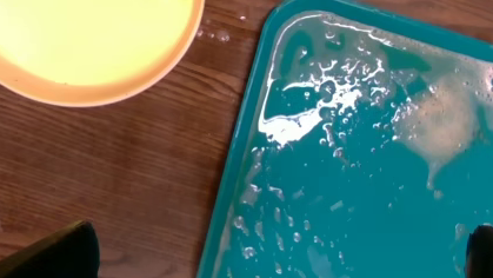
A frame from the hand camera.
how much to nudge the hand left or right for the teal tray @ column 375, row 224
I need it in millimetres. Format: JSON Positive means right.
=> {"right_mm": 81}
